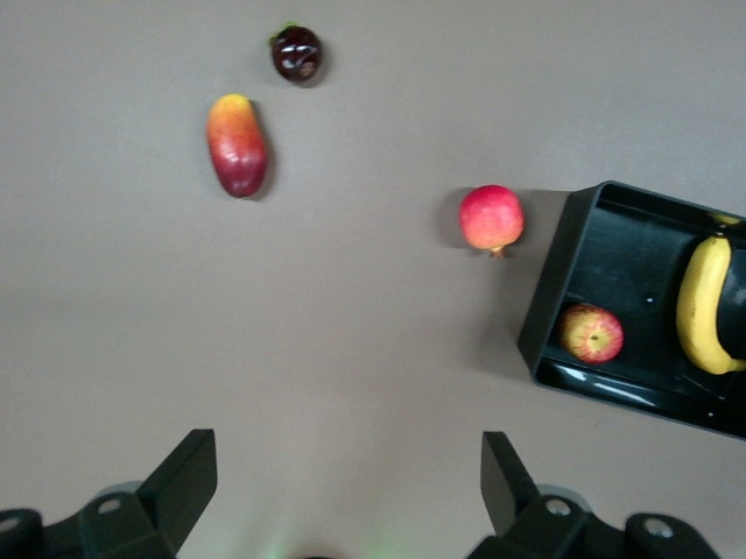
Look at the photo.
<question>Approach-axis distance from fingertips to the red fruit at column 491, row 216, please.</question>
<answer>0.362 m</answer>
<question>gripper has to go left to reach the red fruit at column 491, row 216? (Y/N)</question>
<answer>N</answer>
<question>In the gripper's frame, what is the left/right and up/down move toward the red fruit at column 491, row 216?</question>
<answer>0.140 m right / 0.109 m up</answer>
